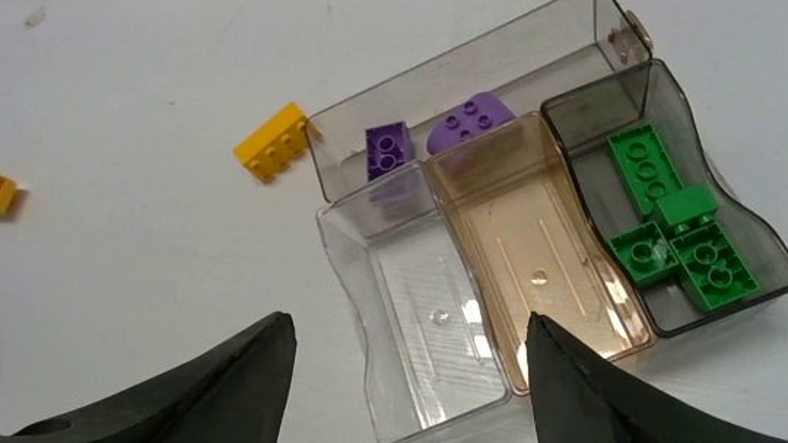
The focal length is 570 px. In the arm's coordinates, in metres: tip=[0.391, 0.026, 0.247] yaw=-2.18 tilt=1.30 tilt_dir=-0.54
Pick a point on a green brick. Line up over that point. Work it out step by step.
Green brick: at (639, 153)
Going straight down, the gripper lands at: (523, 432)
Error right in the picture: about 0.091 m
Error up in the picture: about 0.177 m
Picture right, in the arm's axes = (cos(yaw), sin(yaw)) = (cos(-2.18), sin(-2.18)) = (-0.572, -0.820)
Picture up, in the arm's axes = (-sin(yaw), cos(yaw)) = (0.820, -0.572)
Move = error right * picture right + error up * picture up = 0.091 * (-0.572, -0.820) + 0.177 * (0.820, -0.572) = (0.093, -0.176) m
Target = tip + move = (0.391, 0.026) + (0.093, -0.176) = (0.484, -0.150) m
Length of the move = sqrt(0.093^2 + (-0.176)^2) = 0.199 m
Lined up already (within 0.02 m)? 0.199 >= 0.02, so no
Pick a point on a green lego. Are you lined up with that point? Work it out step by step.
Green lego: at (642, 249)
Going straight down, the gripper lands at: (523, 432)
Error right in the picture: about 0.083 m
Error up in the picture: about 0.103 m
Picture right, in the arm's axes = (cos(yaw), sin(yaw)) = (cos(-2.18), sin(-2.18)) = (-0.572, -0.820)
Picture up, in the arm's axes = (-sin(yaw), cos(yaw)) = (0.820, -0.572)
Move = error right * picture right + error up * picture up = 0.083 * (-0.572, -0.820) + 0.103 * (0.820, -0.572) = (0.037, -0.127) m
Target = tip + move = (0.391, 0.026) + (0.037, -0.127) = (0.428, -0.101) m
Length of the move = sqrt(0.037^2 + (-0.127)^2) = 0.132 m
Lined up (within 0.02 m)? 0.132 >= 0.02, so no
